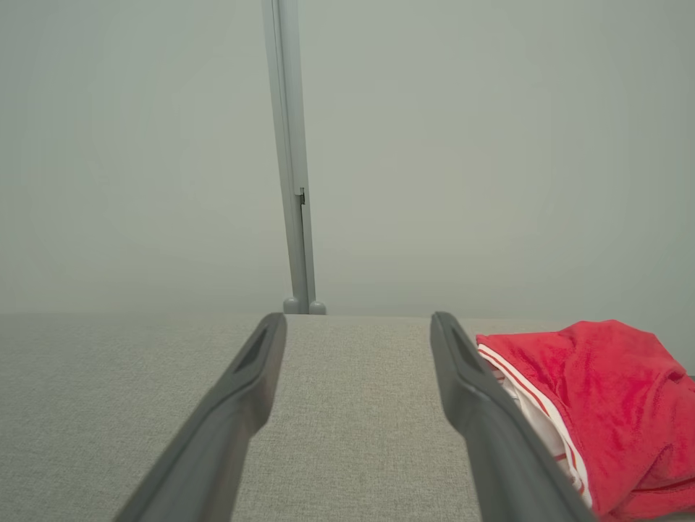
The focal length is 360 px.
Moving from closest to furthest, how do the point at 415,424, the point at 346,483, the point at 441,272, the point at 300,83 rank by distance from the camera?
the point at 346,483, the point at 415,424, the point at 300,83, the point at 441,272

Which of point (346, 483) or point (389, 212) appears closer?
point (346, 483)

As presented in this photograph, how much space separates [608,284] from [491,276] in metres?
0.250

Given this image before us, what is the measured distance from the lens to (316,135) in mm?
724

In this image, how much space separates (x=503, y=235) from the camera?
74.9cm

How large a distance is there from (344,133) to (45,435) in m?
0.634

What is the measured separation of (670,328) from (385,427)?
842 mm

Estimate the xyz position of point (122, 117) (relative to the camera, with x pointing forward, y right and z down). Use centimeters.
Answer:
(75.9, -46.6, -29.7)

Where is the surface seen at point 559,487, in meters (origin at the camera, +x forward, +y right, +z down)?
(0.055, 0.035, 0.037)

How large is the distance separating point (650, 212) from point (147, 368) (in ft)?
2.980

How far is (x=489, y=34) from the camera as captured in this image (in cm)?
63.2

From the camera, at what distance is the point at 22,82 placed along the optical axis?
75.1cm

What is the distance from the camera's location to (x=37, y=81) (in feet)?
2.456

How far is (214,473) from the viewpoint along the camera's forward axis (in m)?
0.058

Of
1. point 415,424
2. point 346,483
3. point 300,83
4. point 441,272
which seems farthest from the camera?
point 441,272

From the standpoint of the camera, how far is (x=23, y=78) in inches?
29.45

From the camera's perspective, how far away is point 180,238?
0.843 m

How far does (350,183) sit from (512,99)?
33.3 centimetres

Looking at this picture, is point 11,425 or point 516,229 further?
point 516,229

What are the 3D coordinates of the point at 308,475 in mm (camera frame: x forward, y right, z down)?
(266, -31, 166)

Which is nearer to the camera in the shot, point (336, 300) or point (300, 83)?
point (300, 83)

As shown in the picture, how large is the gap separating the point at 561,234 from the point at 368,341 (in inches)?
20.60

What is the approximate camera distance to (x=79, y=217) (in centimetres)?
84.8
